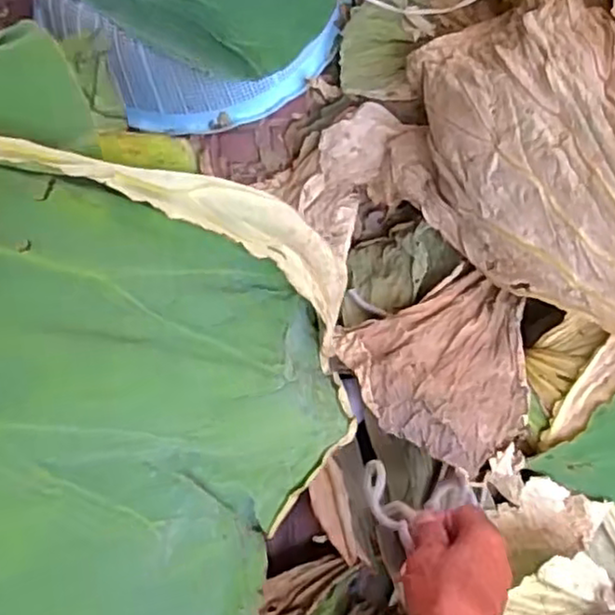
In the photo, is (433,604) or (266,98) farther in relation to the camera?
(266,98)

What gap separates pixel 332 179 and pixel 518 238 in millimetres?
228

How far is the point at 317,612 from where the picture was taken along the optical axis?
61.8 cm

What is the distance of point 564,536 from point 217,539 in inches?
14.23

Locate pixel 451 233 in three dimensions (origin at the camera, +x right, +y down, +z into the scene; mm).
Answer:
(134, -69, 632)

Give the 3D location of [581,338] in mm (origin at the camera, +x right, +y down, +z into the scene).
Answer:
(236, 27, 572)

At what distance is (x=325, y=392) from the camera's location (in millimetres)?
380

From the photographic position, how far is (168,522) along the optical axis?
0.315 m

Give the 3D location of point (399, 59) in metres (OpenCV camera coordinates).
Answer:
(0.097, -0.259, 0.712)

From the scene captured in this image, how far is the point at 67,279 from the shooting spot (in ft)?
0.882

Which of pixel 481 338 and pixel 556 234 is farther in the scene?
pixel 481 338

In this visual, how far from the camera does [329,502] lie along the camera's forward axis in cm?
58.3

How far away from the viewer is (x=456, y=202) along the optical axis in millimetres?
610

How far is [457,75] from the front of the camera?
0.580 m

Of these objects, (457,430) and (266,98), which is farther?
(266,98)

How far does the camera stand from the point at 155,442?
0.977 feet

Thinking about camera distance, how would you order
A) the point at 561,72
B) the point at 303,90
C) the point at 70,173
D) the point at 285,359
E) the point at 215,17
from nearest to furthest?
the point at 70,173
the point at 285,359
the point at 561,72
the point at 215,17
the point at 303,90

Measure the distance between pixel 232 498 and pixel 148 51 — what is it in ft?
1.636

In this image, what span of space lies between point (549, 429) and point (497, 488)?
0.237 ft

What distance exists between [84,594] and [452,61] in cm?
49.3

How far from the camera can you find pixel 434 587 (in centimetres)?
36.7

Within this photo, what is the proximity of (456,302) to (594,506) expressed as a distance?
211mm

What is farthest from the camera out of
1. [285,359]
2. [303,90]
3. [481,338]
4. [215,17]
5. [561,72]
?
[303,90]
